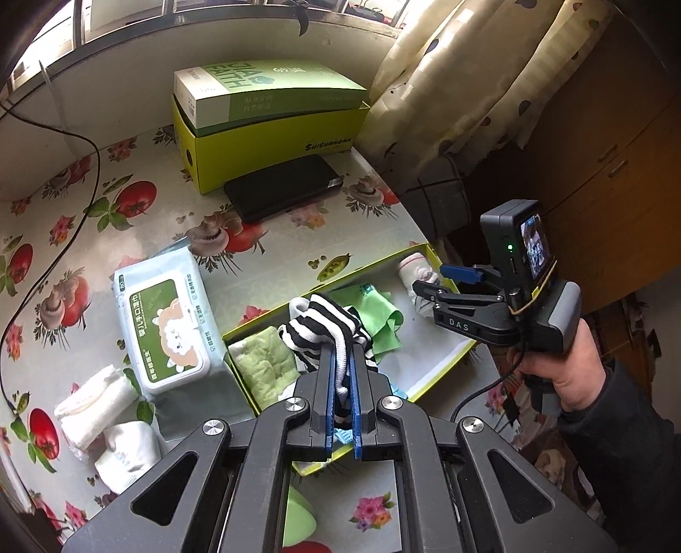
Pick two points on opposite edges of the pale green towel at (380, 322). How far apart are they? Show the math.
True size ≈ 9.0 cm
Endpoints: (353, 285), (398, 347)
Size in pixels = √((398 − 353)² + (347 − 285)²) = 77 px
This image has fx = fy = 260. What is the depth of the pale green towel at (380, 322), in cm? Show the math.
Distance from the camera = focal length × true size ÷ size in pixels = 260 × 9.0 ÷ 77 = 30.4 cm
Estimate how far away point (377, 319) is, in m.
0.29
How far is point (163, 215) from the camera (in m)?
0.28
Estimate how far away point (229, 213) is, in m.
0.31
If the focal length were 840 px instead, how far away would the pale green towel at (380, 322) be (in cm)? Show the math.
Distance from the camera = focal length × true size ÷ size in pixels = 840 × 9.0 ÷ 77 = 98.2 cm
